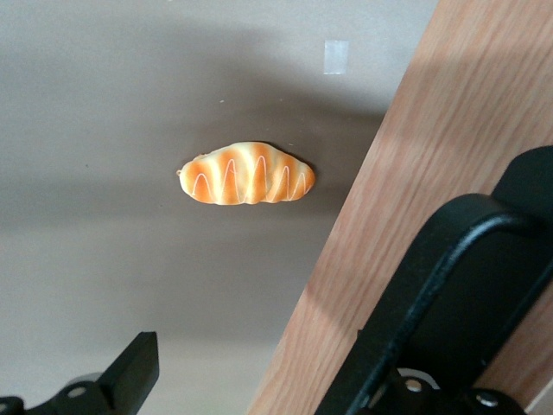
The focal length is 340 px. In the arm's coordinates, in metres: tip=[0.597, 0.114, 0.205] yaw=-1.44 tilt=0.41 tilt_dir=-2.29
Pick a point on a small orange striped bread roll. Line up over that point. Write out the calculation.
Small orange striped bread roll: at (252, 173)
Where the gripper would land: (213, 188)
Error right in the image ~ 0.037 m
Error up in the image ~ 0.011 m
Image right, in the arm's axes = (cos(yaw), sin(yaw)) = (cos(-1.44), sin(-1.44)) = (0.130, -0.991)
Image up, in the arm's axes = (-sin(yaw), cos(yaw)) = (0.991, 0.130)
Move = error right * image right + error up * image up = 0.037 * (0.130, -0.991) + 0.011 * (0.991, 0.130) = (0.016, -0.035) m
Goal = tip + move = (0.597, 0.114) + (0.016, -0.035) = (0.613, 0.079) m
Length of the move = sqrt(0.016**2 + (-0.035)**2) = 0.038 m
Already lined up (within 0.02 m)? 0.038 >= 0.02, so no
